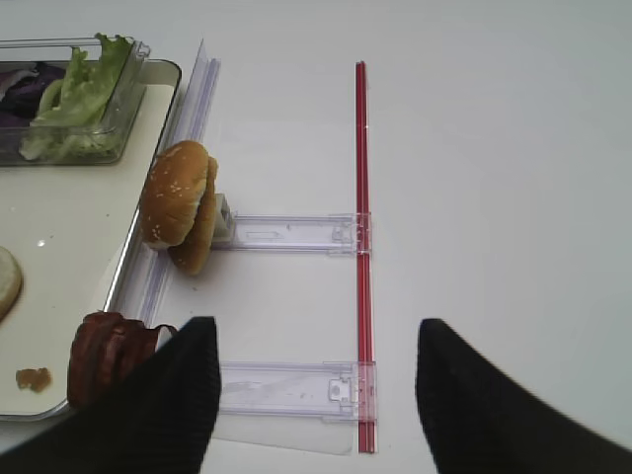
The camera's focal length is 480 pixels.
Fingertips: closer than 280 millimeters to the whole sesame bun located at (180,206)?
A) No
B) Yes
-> B)
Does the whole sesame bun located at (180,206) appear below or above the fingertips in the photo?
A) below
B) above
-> B)
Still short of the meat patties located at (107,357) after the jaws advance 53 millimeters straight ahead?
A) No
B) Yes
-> B)
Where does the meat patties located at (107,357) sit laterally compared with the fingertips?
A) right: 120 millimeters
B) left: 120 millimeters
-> B)
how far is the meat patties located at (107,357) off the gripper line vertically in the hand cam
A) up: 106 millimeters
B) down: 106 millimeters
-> B)
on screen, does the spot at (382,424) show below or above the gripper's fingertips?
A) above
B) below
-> B)
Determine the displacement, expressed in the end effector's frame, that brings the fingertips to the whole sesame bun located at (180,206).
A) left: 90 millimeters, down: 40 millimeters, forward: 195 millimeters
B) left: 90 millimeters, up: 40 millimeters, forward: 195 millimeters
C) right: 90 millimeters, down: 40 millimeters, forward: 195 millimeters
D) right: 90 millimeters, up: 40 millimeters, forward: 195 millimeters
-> A)
